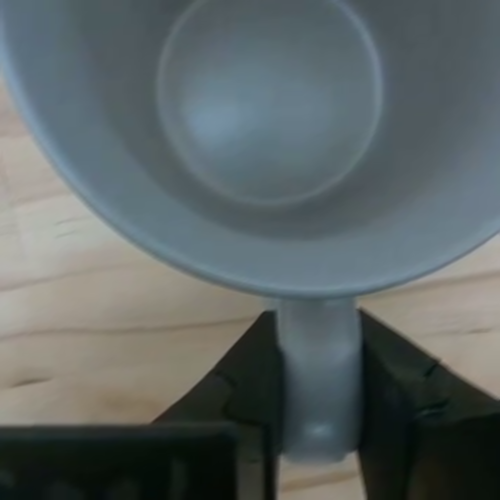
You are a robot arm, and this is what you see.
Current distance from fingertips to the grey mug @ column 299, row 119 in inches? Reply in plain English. Distance from the fingertips to the grey mug @ column 299, row 119: 2.7 inches.
